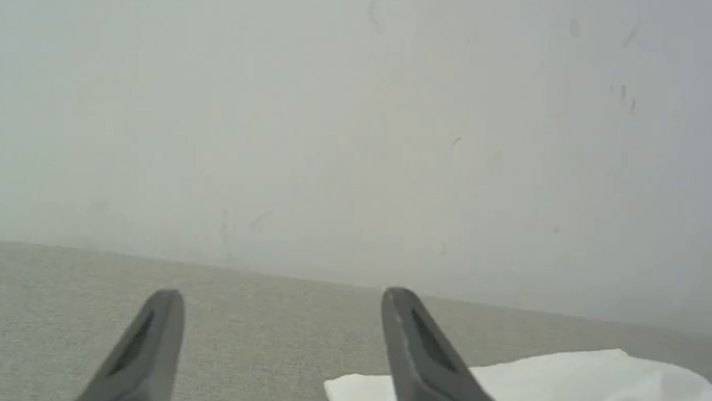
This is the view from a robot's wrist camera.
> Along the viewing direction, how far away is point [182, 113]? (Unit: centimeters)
53.4
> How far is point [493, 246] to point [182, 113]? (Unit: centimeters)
39.9
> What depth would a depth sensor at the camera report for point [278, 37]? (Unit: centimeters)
51.8
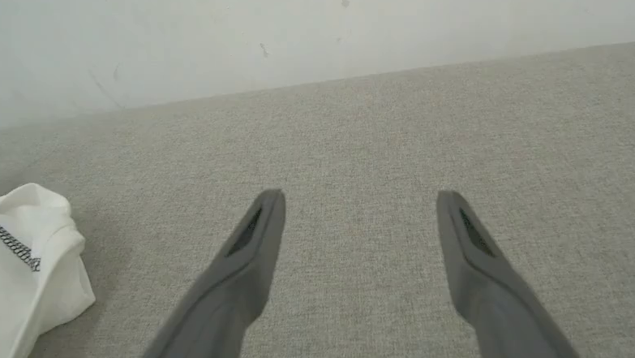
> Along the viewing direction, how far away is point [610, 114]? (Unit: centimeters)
28.0
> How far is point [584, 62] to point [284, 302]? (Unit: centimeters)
36.6
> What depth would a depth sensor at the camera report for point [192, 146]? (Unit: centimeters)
35.6
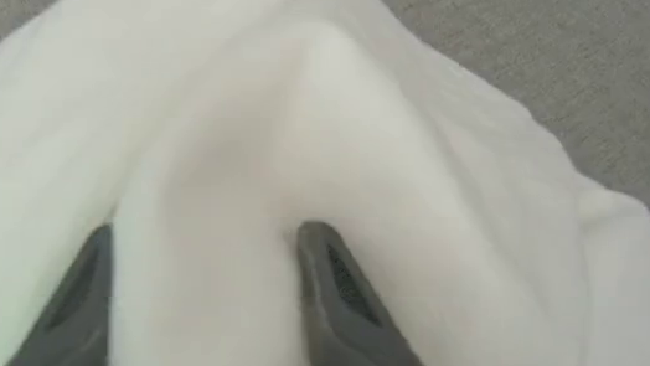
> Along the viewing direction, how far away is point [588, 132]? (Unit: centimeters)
24.0
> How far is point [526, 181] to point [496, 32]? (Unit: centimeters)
11.7
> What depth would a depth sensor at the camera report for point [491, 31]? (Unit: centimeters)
25.4
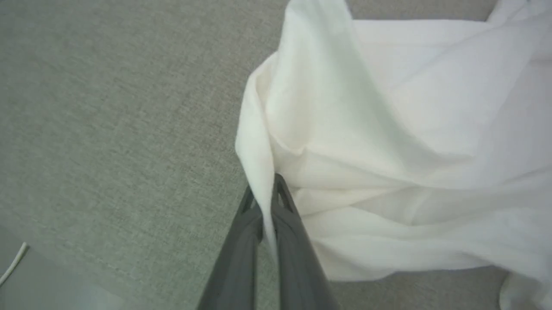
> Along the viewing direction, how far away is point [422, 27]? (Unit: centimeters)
16.1
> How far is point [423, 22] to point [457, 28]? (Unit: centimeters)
3.0
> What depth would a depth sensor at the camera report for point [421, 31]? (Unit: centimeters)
16.0
